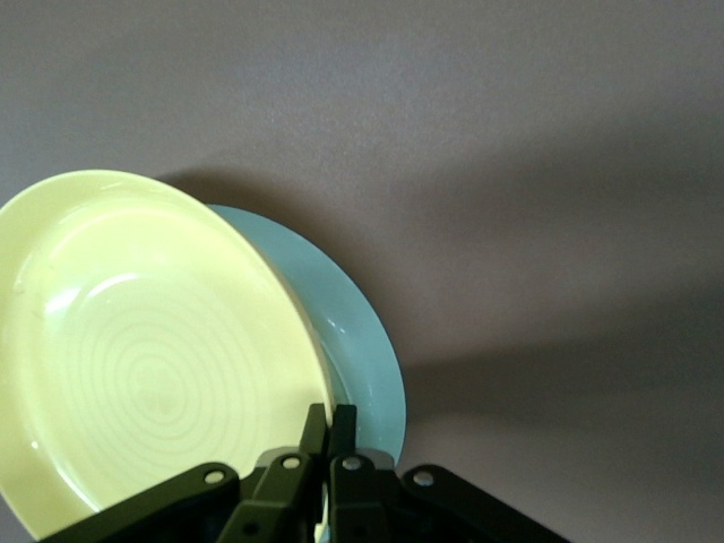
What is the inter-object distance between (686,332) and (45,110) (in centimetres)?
28.1

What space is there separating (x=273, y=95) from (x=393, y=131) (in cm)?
5.0

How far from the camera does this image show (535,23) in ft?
0.458

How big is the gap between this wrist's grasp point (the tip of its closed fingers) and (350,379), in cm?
2.4

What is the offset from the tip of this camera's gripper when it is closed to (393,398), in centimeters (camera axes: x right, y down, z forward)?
(2.3, -0.7, 1.9)

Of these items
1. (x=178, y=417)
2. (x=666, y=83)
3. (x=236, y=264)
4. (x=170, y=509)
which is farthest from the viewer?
(x=178, y=417)

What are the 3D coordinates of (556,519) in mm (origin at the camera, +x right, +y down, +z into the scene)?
(80, 104, 182)

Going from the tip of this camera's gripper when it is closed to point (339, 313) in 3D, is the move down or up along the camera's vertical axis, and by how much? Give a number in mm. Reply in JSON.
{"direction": "up", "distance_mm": 43}

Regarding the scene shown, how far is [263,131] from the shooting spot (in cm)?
17.4

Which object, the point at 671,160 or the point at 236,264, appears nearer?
the point at 671,160

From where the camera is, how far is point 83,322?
20.1 cm

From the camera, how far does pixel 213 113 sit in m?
0.178

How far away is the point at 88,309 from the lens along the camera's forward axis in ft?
0.650

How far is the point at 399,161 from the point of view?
0.163 meters

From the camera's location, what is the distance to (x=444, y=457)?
189mm

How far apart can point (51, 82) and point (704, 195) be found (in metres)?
0.264

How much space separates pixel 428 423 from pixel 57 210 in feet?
0.593

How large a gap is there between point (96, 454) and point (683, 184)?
274mm

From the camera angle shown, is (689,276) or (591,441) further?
(591,441)

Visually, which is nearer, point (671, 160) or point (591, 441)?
point (671, 160)

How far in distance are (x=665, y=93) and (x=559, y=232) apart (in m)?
0.052

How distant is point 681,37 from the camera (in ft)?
0.428

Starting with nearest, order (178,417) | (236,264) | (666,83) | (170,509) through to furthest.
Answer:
(170,509)
(666,83)
(236,264)
(178,417)

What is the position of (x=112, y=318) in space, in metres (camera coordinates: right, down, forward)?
(-0.113, 0.020, 0.195)

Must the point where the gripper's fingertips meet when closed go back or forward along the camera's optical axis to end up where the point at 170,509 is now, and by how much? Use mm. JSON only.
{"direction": "back", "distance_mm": 65}

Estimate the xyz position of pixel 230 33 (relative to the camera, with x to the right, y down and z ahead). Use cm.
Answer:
(-5.2, -9.3, 16.8)

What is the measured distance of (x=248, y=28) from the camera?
6.51 inches
